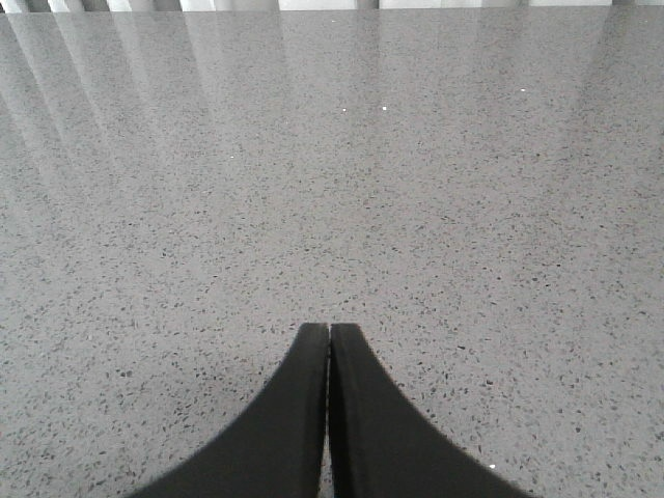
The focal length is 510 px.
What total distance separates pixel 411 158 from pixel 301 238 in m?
0.126

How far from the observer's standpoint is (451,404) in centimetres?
25.7

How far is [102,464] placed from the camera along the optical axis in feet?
0.801

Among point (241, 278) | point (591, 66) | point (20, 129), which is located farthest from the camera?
point (591, 66)

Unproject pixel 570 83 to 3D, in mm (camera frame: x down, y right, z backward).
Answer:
(-147, 231, -493)

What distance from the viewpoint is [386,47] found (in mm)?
578

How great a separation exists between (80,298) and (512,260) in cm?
27.4

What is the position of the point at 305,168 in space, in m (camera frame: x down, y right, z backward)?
(-0.056, -0.019, -0.415)

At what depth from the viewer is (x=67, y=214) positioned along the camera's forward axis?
0.387 m

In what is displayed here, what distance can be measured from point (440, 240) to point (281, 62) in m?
0.317

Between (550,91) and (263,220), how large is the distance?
30.6 centimetres

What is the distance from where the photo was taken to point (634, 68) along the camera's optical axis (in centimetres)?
50.7

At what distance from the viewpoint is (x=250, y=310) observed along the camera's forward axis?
12.18 inches

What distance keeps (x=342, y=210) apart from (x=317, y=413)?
0.296m

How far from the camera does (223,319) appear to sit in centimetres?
30.6

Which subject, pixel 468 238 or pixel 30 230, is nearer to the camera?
pixel 468 238

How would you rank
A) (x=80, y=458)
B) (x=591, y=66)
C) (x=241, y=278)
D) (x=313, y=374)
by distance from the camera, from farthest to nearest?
(x=591, y=66) > (x=241, y=278) > (x=80, y=458) > (x=313, y=374)

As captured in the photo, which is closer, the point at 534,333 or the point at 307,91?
the point at 534,333

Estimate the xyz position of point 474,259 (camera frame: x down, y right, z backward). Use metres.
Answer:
(0.015, 0.094, -0.330)

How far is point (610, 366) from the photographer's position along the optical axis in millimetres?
269

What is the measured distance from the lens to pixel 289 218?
37.1 centimetres

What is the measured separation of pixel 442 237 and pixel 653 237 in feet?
0.444

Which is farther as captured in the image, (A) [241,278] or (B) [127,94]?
(B) [127,94]
